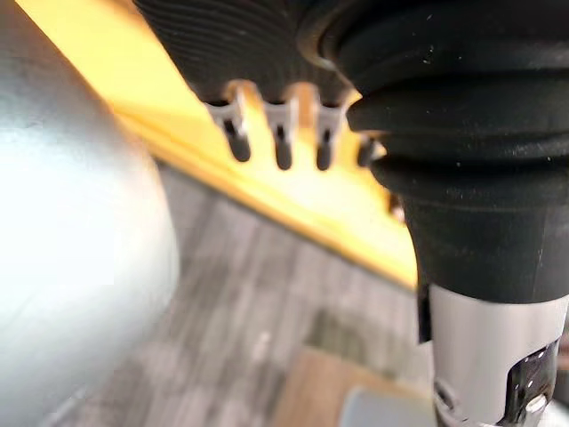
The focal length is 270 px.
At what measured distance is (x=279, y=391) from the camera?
1.895ft

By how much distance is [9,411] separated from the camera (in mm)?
64

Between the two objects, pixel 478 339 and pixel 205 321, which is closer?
pixel 478 339

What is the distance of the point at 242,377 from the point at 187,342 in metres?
0.14

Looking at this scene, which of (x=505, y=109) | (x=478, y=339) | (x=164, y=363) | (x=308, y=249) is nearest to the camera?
(x=505, y=109)

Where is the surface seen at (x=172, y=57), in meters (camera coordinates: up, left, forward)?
(0.050, 0.036, 0.083)

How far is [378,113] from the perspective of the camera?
0.06 metres

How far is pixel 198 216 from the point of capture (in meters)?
0.55

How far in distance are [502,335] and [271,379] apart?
604 millimetres

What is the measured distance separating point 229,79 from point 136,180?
0.171 ft

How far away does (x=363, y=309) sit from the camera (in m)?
0.74

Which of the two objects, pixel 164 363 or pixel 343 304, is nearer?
pixel 164 363

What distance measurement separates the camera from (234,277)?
0.57 meters

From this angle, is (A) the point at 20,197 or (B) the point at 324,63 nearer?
(A) the point at 20,197

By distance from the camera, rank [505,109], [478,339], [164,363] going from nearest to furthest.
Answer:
1. [505,109]
2. [478,339]
3. [164,363]

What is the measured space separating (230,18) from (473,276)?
3.26 inches

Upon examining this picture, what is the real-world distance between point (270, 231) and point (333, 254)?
0.629ft

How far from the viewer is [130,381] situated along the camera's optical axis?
1.476ft

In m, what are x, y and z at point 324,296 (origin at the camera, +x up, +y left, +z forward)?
(-0.188, -0.081, 0.677)

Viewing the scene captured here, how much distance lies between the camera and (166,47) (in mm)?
78

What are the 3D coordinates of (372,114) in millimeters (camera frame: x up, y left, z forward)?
(25, -19, 63)

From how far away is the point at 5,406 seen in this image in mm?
63
